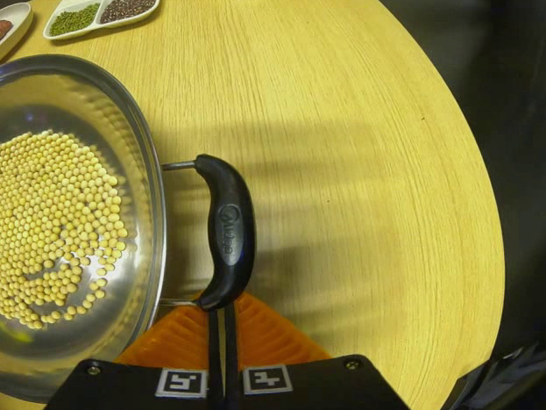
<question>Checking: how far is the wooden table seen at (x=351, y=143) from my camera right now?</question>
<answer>About 21 centimetres.</answer>
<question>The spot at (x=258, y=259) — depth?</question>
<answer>About 18 centimetres.</answer>
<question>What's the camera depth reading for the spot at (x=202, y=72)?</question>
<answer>About 21 centimetres.</answer>
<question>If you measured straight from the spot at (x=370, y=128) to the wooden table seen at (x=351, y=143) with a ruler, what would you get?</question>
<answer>About 3 centimetres.</answer>
